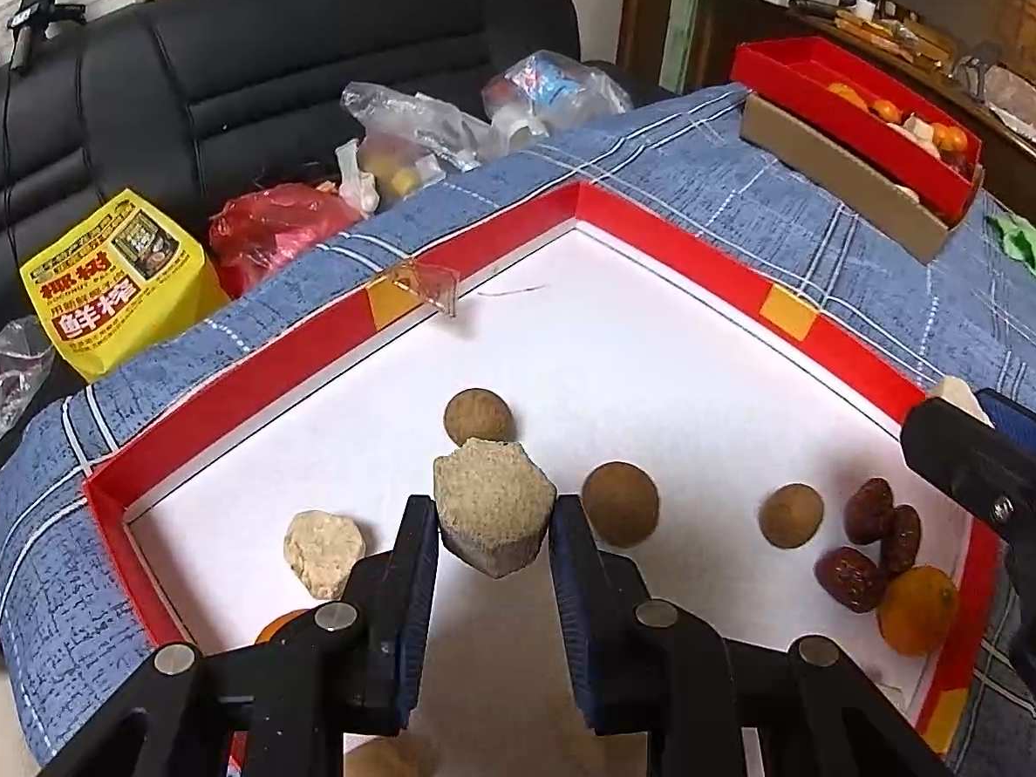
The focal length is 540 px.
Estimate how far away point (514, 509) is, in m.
0.110
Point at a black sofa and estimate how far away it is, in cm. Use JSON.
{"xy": [305, 47], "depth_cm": 82.6}
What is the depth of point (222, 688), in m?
0.065
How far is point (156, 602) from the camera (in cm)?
12.9
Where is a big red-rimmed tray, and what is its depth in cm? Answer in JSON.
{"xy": [340, 361], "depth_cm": 20.2}
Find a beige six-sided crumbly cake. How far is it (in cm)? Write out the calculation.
Pixel: (493, 500)
Opposite edges: (448, 454), (534, 557)
Size in the image = √((534 - 448)² + (557 - 454)²) = 134 px
True size ≈ 3.0 cm
Distance from the camera = focal length × true size / size in the image = 540 × 3.0 / 134 = 12.1 cm
